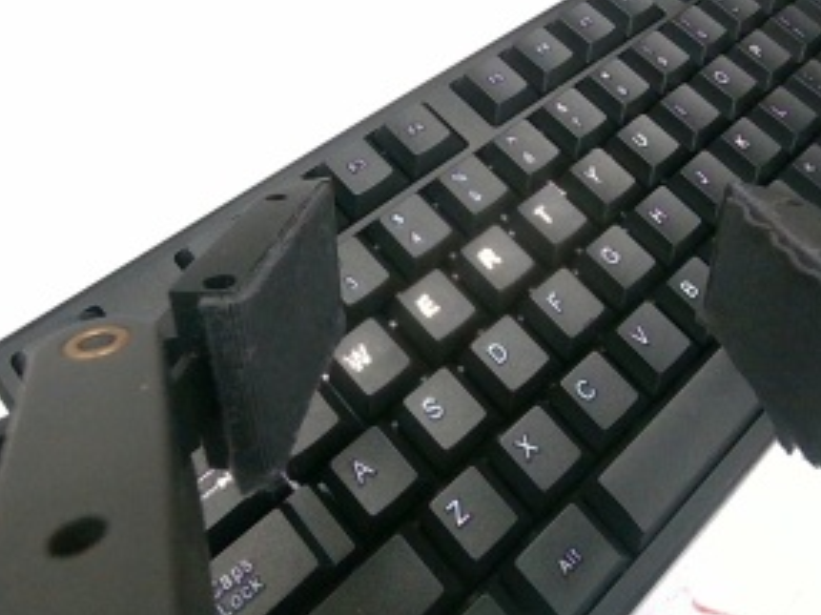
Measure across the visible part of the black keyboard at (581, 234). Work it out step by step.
Actual size ≈ 13.1 cm
Opposite edges: (473, 56), (734, 483)
Size in pixels = sqrt((734 - 473)^2 + (483 - 56)^2) = 500 px
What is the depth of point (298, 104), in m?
0.19
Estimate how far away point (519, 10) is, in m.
0.22
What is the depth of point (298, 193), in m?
0.10
